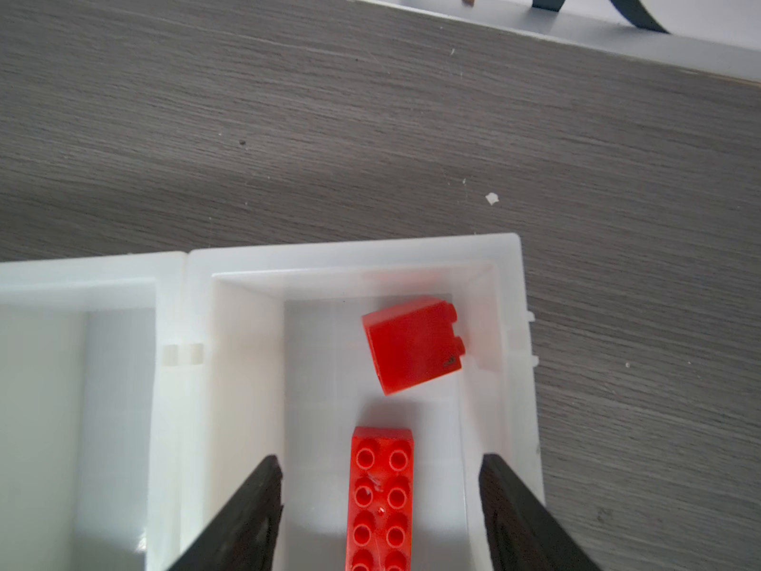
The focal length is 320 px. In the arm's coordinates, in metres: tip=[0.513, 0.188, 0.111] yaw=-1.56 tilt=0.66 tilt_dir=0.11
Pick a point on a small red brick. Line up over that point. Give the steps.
Small red brick: at (411, 344)
Where the gripper would land: (392, 414)
Error right in the picture ≈ 0.010 m
Error up in the picture ≈ 0.035 m
Picture right, in the arm's axes = (cos(yaw), sin(yaw)) = (cos(-1.56), sin(-1.56)) = (0.011, -1.000)
Picture up, in the arm's axes = (-sin(yaw), cos(yaw)) = (1.000, 0.011)
Move = error right × picture right + error up × picture up = 0.010 × (0.011, -1.000) + 0.035 × (1.000, 0.011) = (0.035, -0.010) m
New position = tip + move = (0.513, 0.188) + (0.035, -0.010) = (0.548, 0.178) m
Length of the move = √(0.035² + (-0.010)²) = 0.036 m
Already lined up (within 0.02 m)? 0.036 ≥ 0.02, so no
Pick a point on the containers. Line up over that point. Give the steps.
Containers: at (342, 252)
Where the gripper would land: (392, 414)
Error right in the picture ≈ -0.014 m
Error up in the picture ≈ 0.065 m
Picture right, in the arm's axes = (cos(yaw), sin(yaw)) = (cos(-1.56), sin(-1.56)) = (0.011, -1.000)
Picture up, in the arm's axes = (-sin(yaw), cos(yaw)) = (1.000, 0.011)
Move = error right × picture right + error up × picture up = -0.014 × (0.011, -1.000) + 0.065 × (1.000, 0.011) = (0.065, 0.015) m
New position = tip + move = (0.513, 0.188) + (0.065, 0.015) = (0.578, 0.203) m
Length of the move = √(0.065² + 0.015²) = 0.067 m
Already lined up (within 0.02 m)? 0.067 ≥ 0.02, so no
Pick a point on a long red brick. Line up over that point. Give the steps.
Long red brick: at (381, 498)
Where the gripper would land: (392, 414)
Error right in the picture ≈ -0.005 m
Error up in the picture ≈ -0.033 m
Picture right, in the arm's axes = (cos(yaw), sin(yaw)) = (cos(-1.56), sin(-1.56)) = (0.011, -1.000)
Picture up, in the arm's axes = (-sin(yaw), cos(yaw)) = (1.000, 0.011)
Move = error right × picture right + error up × picture up = -0.005 × (0.011, -1.000) + (-0.033) × (1.000, 0.011) = (-0.033, 0.005) m
New position = tip + move = (0.513, 0.188) + (-0.033, 0.005) = (0.480, 0.193) m
Length of the move = √((-0.033)² + 0.005²) = 0.033 m
Already lined up (within 0.02 m)? 0.033 ≥ 0.02, so no
